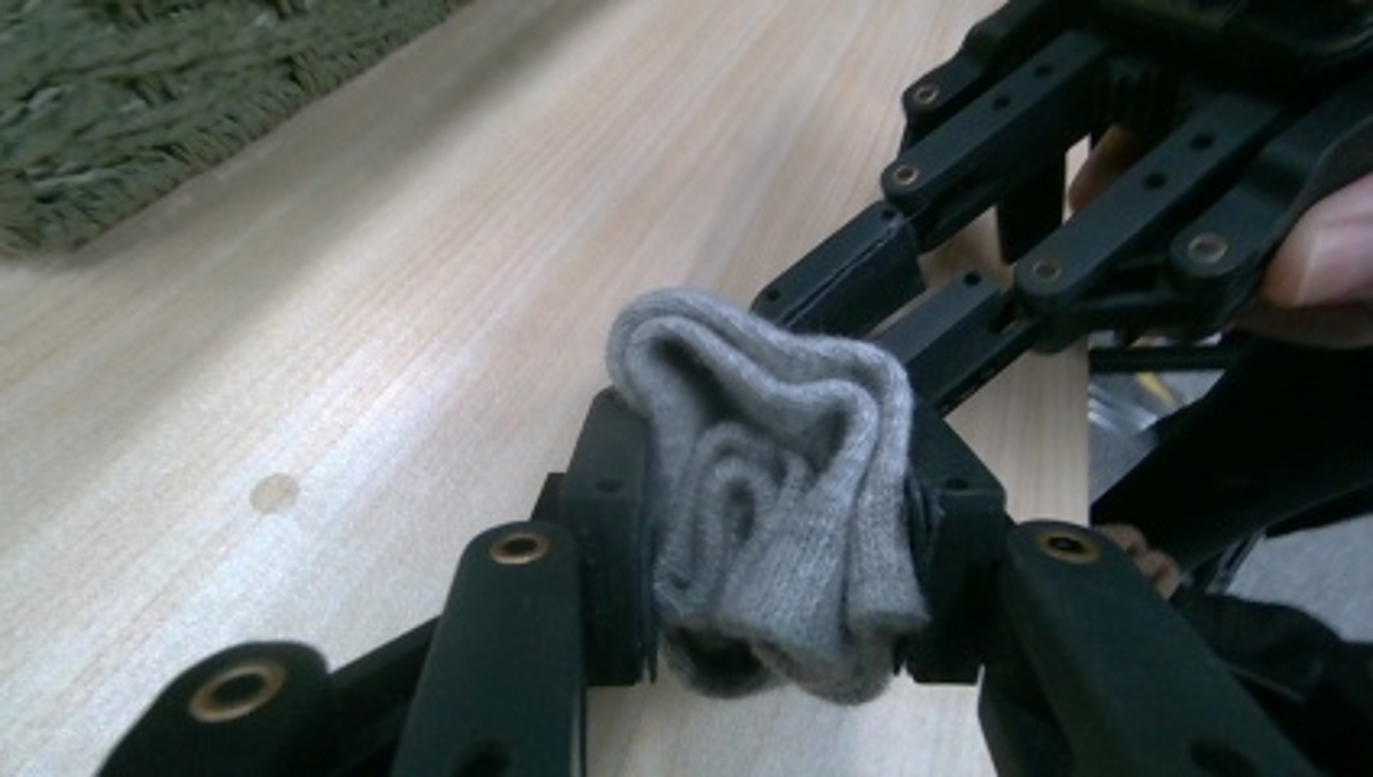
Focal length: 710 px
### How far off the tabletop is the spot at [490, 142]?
0.0 centimeters

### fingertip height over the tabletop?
2.5 centimeters

